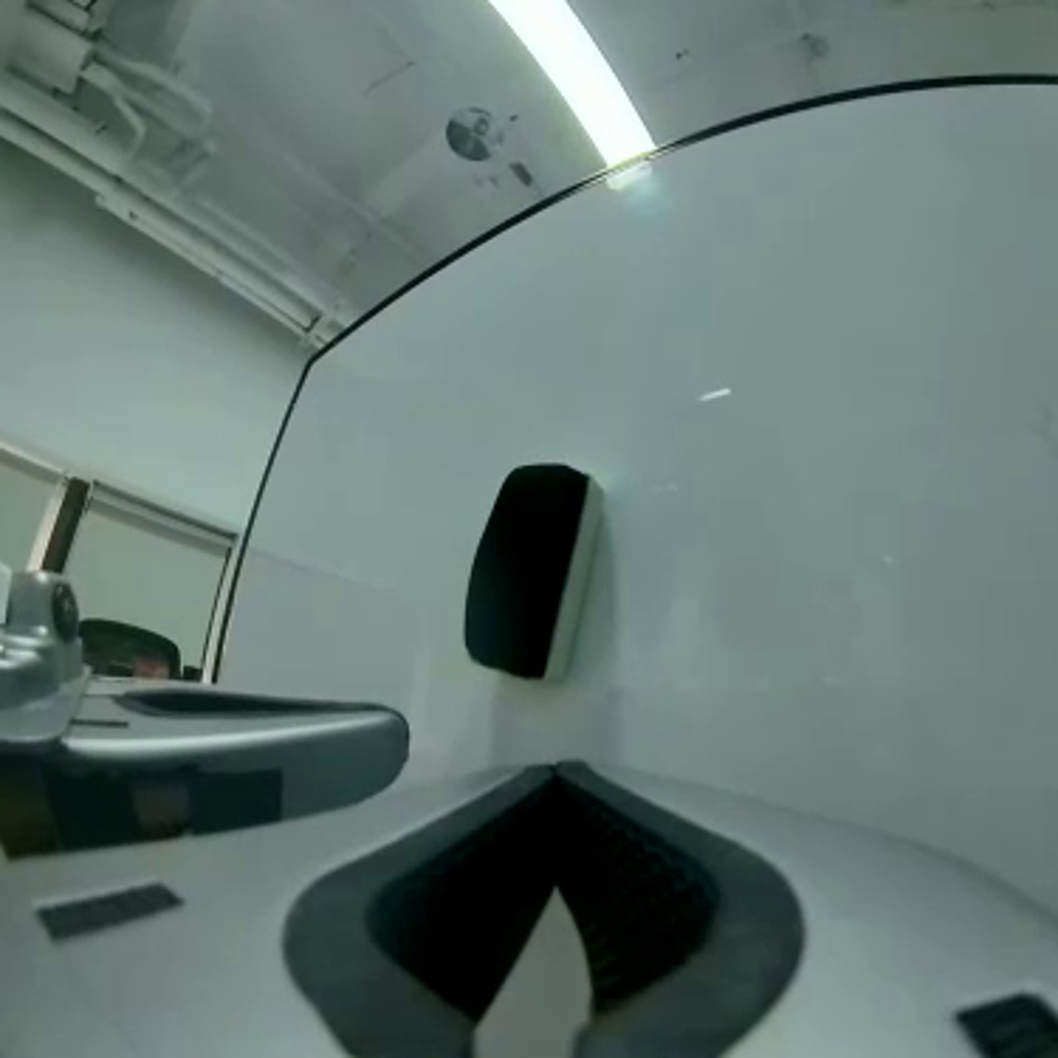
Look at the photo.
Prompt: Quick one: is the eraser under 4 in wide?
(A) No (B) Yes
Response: B

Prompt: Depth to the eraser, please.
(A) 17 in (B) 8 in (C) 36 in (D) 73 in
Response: B

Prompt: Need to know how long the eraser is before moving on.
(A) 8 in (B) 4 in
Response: B

